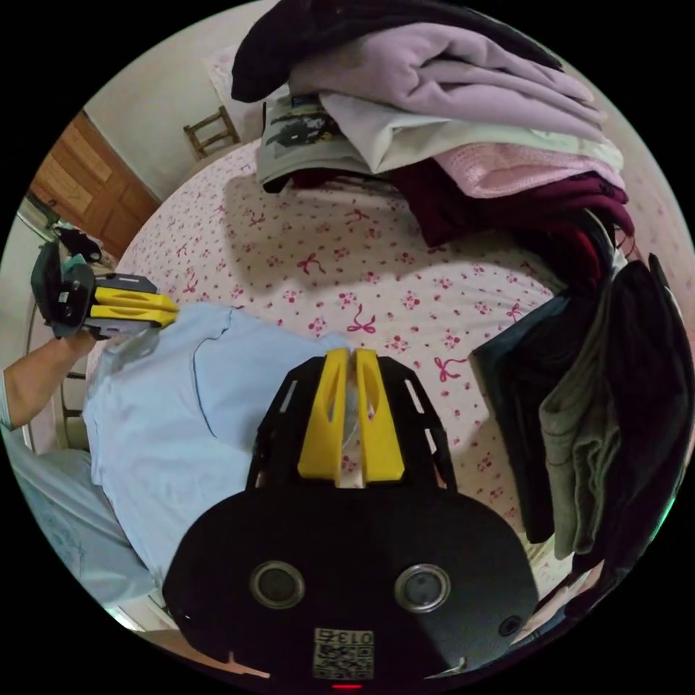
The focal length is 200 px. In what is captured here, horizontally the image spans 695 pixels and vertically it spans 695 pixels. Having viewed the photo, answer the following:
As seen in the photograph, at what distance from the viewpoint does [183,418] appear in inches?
7.40

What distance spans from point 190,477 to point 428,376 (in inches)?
11.93

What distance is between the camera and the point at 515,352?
0.478ft

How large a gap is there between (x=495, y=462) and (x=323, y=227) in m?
0.334

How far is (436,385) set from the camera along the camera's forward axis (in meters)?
0.182

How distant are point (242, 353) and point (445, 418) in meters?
0.215

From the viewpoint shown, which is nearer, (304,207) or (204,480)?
(204,480)

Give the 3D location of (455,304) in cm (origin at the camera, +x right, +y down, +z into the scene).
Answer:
(11.2, -5.3, 19.4)

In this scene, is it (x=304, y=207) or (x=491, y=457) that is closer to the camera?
(x=491, y=457)

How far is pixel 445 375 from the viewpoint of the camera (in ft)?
0.599

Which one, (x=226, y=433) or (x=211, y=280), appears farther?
(x=211, y=280)

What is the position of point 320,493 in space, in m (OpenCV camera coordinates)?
(-0.008, 0.039, 0.048)

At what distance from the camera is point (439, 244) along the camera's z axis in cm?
17.2

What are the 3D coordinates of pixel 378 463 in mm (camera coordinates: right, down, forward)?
(9, 36, 61)

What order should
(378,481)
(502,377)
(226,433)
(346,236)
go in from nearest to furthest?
(378,481), (502,377), (226,433), (346,236)

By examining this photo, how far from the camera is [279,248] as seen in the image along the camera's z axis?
0.223m

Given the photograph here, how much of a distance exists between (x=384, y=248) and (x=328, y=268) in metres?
0.069

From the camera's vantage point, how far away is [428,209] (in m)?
0.147

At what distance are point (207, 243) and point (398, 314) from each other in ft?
0.983

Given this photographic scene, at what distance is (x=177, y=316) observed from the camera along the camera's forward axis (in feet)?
0.695

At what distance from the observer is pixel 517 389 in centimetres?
14.5

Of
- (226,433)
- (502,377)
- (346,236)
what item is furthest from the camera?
(346,236)

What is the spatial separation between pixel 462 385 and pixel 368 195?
0.878 ft
